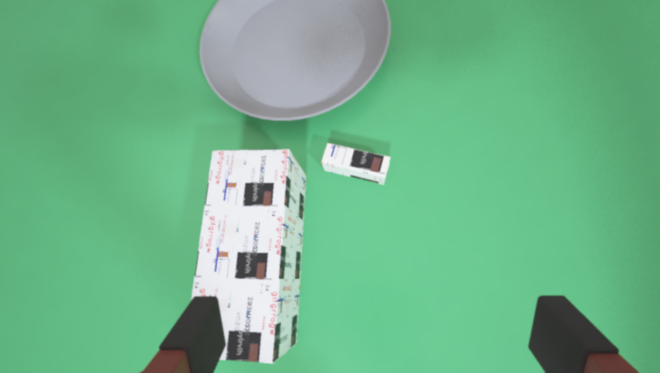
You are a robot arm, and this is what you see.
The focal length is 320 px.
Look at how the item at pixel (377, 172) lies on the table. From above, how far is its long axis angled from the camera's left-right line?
approximately 16 degrees

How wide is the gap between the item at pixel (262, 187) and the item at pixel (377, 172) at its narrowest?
approximately 2.4 centimetres

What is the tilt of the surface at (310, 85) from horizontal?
approximately 0 degrees

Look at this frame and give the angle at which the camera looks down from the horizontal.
approximately 72 degrees

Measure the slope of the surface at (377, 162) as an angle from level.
approximately 0 degrees

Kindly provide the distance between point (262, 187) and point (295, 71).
approximately 20.4 centimetres

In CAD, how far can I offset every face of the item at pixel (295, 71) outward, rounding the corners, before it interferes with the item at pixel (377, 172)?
approximately 3.8 centimetres

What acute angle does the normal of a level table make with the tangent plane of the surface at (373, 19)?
approximately 47 degrees

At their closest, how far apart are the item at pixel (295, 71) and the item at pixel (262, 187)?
approximately 5.9 centimetres

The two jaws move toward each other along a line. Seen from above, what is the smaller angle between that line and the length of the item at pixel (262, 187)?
approximately 88 degrees

